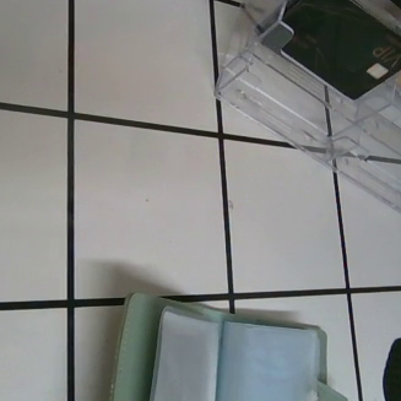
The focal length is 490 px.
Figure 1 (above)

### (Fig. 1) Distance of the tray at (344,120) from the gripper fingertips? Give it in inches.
12.1 in

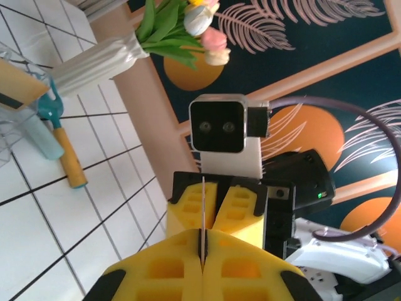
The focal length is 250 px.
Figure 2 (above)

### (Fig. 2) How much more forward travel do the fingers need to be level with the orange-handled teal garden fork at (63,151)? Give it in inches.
10.7 in

